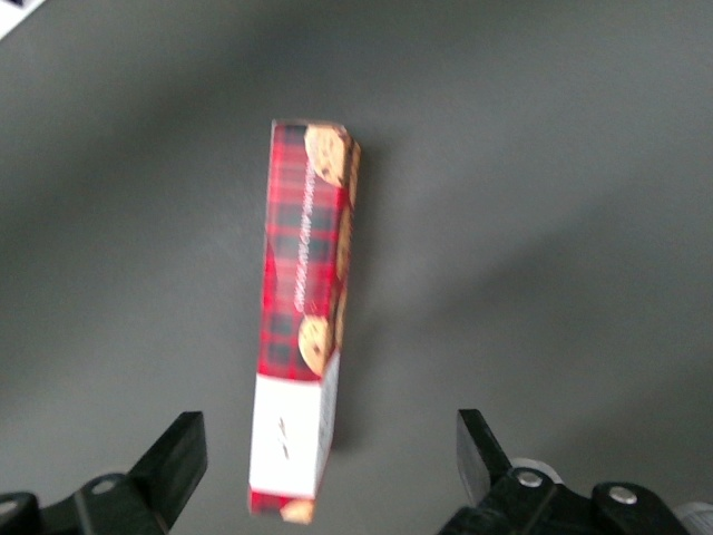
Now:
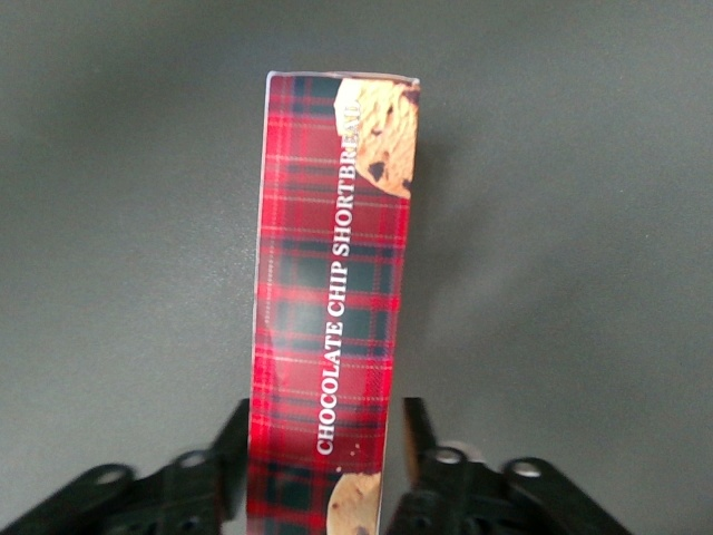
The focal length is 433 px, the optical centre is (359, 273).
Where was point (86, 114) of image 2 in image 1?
[154, 122]
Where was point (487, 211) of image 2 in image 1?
[405, 189]
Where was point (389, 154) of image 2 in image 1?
[331, 165]
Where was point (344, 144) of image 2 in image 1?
[310, 160]
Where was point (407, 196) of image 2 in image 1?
[339, 185]
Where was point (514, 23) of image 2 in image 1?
[423, 72]
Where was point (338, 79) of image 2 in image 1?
[306, 126]
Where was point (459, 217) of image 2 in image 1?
[388, 193]
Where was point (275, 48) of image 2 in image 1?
[275, 83]
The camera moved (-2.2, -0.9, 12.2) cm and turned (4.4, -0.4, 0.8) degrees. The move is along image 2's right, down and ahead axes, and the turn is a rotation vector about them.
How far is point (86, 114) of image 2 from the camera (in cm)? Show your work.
Same point in image 1: (154, 122)
Lens distortion: small
Without the rotation = (154, 122) rotated by (-4.4, 0.4, -0.8) degrees = (161, 162)
Parallax in x = 161 - 86 = 75 px
Pixels from centre = 161 - 359 = -198 px
Depth = (focal length * move right - pixels from centre * move ahead) / parallax = (433 * (-2.2) - (-198) * 12.2) / 75 = (-952.6 - (-2415.6)) / 75 = 1463 / 75 = 19.5 cm
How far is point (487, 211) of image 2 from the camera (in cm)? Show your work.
Same point in image 1: (405, 189)
Lens distortion: small
Without the rotation = (405, 189) rotated by (-4.4, 0.4, -0.8) degrees = (407, 222)
Parallax in x = 407 - 487 = -80 px
Pixels from centre = 407 - 359 = 48 px
Depth = (focal length * move right - pixels from centre * move ahead) / parallax = (433 * (-2.2) - 48 * 12.2) / (-80) = (-952.6 - 585.6) / (-80) = -1538.2 / (-80) = 19.2 cm
